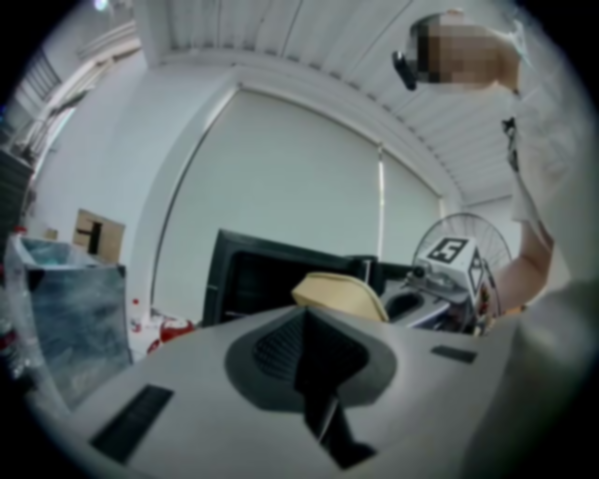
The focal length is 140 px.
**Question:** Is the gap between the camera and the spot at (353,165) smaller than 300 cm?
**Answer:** yes

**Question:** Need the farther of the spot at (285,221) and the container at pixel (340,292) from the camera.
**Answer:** the spot at (285,221)

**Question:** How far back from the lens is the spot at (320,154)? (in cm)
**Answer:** 113.8 cm

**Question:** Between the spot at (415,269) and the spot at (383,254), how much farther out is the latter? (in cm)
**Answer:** 108.5 cm

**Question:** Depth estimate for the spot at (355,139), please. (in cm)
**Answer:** 131.3 cm

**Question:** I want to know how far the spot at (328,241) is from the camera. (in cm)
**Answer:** 107.3 cm

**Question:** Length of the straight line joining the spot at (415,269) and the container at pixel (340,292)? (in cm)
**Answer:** 13.2 cm

